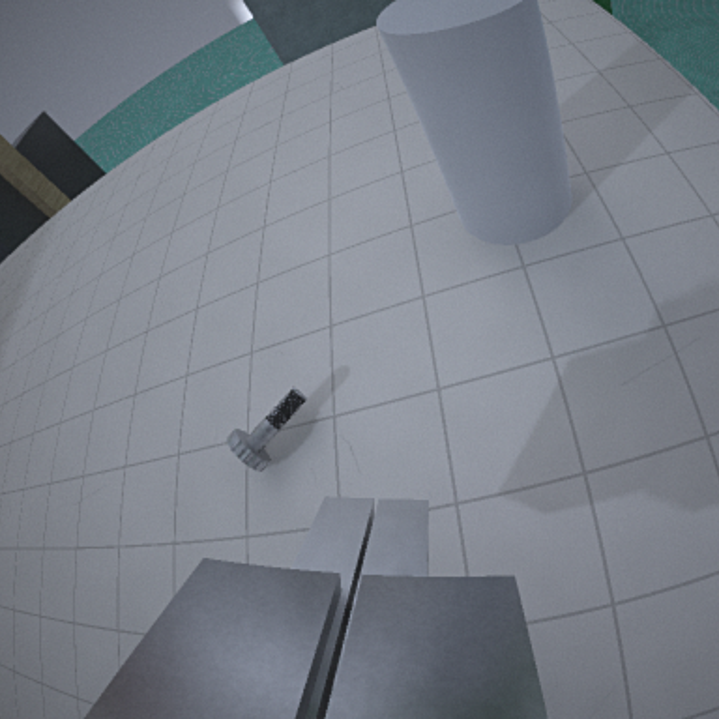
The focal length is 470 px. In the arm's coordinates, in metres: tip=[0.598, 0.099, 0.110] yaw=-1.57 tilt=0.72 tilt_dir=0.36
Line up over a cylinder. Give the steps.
Cylinder: pixel (485, 109)
Going straight down, the gripper lands at: (425, 560)
Error right in the picture ≈ 0.031 m
Error up in the picture ≈ 0.090 m
Picture right, in the arm's axes = (cos(yaw), sin(yaw)) = (cos(-1.57), sin(-1.57)) = (0.001, -1.000)
Picture up, in the arm's axes = (-sin(yaw), cos(yaw)) = (1.000, 0.001)
Move = error right · picture right + error up · picture up = 0.031 · (0.001, -1.000) + 0.090 · (1.000, 0.001) = (0.090, -0.031) m
New position = tip + move = (0.598, 0.099) + (0.090, -0.031) = (0.688, 0.068) m
Length of the move = √(0.090² + (-0.031)²) = 0.095 m
Lined up to begin with (within 0.02 m)? 0.095 ≥ 0.02, so no
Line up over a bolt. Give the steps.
Bolt: pixel (264, 431)
Going straight down, the gripper lands at: (425, 560)
Error right in the picture ≈ -0.045 m
Error up in the picture ≈ 0.034 m
Picture right, in the arm's axes = (cos(yaw), sin(yaw)) = (cos(-1.57), sin(-1.57)) = (0.001, -1.000)
Picture up, in the arm's axes = (-sin(yaw), cos(yaw)) = (1.000, 0.001)
Move = error right · picture right + error up · picture up = -0.045 · (0.001, -1.000) + 0.034 · (1.000, 0.001) = (0.034, 0.045) m
New position = tip + move = (0.598, 0.099) + (0.034, 0.045) = (0.632, 0.144) m
Length of the move = √(0.034² + 0.045²) = 0.056 m
Lined up to begin with (within 0.02 m)? 0.056 ≥ 0.02, so no
